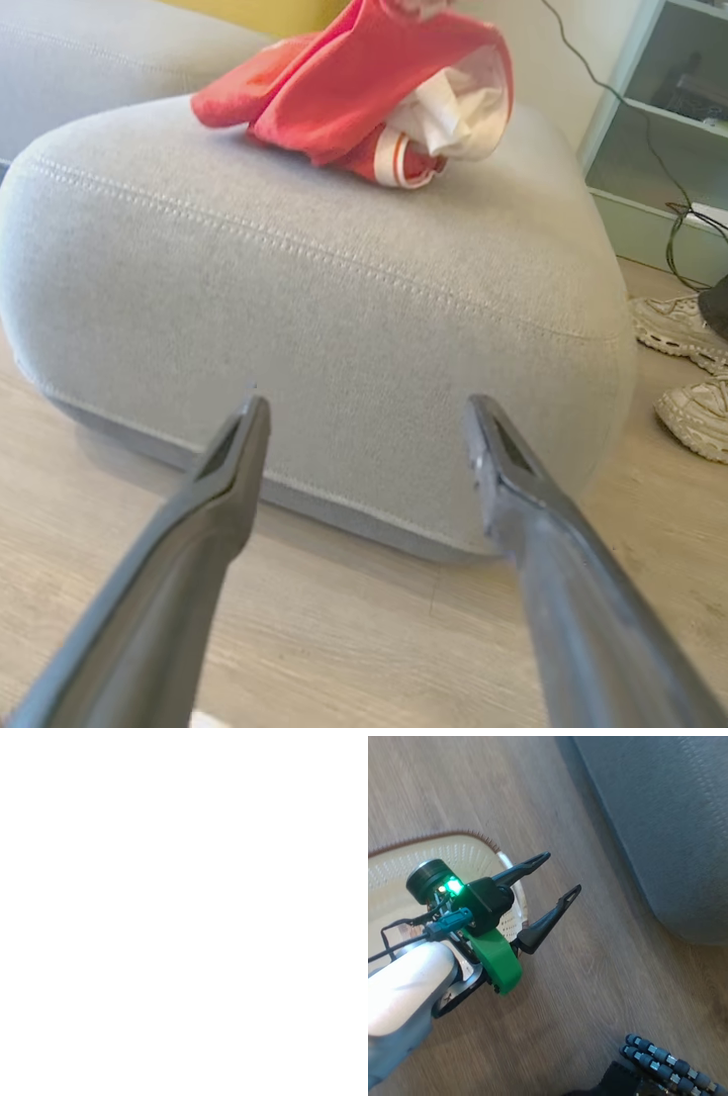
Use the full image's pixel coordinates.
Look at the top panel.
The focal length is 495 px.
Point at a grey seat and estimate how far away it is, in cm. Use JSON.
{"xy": [306, 302], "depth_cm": 36.7}
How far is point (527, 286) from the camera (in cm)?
36.6
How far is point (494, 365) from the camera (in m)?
0.355
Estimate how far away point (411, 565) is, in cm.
55.1
